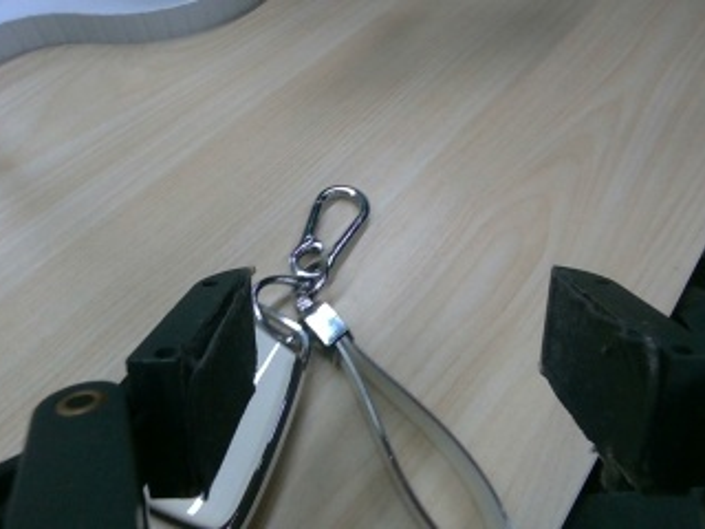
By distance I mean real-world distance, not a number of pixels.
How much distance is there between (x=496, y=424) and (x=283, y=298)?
8.3 centimetres

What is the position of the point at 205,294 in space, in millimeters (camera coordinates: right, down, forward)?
(-27, 5, 88)

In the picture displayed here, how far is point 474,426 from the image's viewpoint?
15.1cm

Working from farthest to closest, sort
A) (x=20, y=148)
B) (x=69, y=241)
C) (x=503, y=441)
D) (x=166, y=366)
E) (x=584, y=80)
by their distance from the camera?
(x=584, y=80) → (x=20, y=148) → (x=69, y=241) → (x=503, y=441) → (x=166, y=366)

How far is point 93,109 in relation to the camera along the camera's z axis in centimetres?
21.7

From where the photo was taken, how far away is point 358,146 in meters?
0.209

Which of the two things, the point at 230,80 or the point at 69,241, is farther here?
the point at 230,80

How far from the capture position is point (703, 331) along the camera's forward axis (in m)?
0.274

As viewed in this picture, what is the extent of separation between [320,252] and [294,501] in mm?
84

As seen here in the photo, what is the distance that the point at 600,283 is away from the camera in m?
0.091

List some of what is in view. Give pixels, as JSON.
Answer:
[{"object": "silver key ring", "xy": [322, 278]}]

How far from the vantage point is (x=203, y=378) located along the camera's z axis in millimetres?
73

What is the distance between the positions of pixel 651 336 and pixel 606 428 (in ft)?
0.063

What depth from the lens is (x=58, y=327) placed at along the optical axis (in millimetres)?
165

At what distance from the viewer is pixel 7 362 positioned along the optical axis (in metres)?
0.158

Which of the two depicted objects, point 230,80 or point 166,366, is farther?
point 230,80

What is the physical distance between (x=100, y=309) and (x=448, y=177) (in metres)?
0.143

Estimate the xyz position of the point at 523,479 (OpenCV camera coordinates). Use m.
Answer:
(0.052, 0.065, 0.143)
